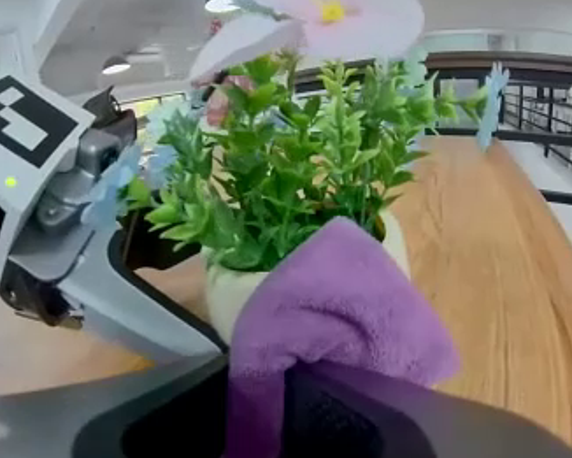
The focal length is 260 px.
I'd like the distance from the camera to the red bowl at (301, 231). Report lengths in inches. No red bowl visible
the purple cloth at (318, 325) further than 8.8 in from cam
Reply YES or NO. NO
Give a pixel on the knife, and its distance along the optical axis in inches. Not in view
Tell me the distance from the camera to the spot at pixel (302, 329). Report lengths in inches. 3.8 in
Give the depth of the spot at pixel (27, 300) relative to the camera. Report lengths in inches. 3.9 in
